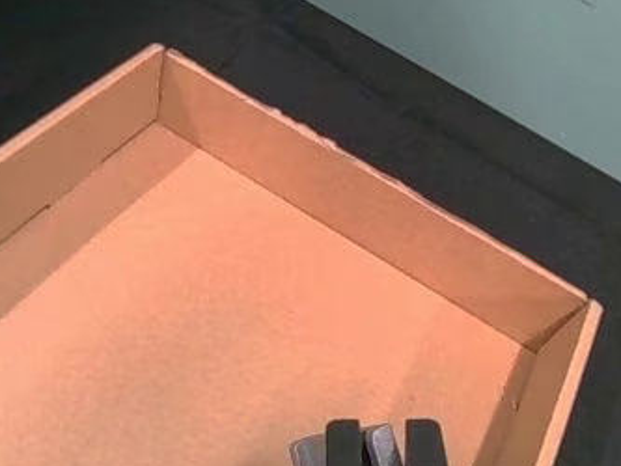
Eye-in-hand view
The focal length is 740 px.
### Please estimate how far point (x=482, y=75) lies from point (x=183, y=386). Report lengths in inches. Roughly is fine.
It comes to 21 in.

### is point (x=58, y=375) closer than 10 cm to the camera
nope

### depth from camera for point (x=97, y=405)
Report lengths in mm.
Point (x=97, y=405) sits about 237 mm away.

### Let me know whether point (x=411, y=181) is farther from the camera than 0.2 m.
yep

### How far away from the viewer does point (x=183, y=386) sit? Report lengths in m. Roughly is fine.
0.25 m, roughly.

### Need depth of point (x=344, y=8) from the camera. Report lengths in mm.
The depth is 735 mm.

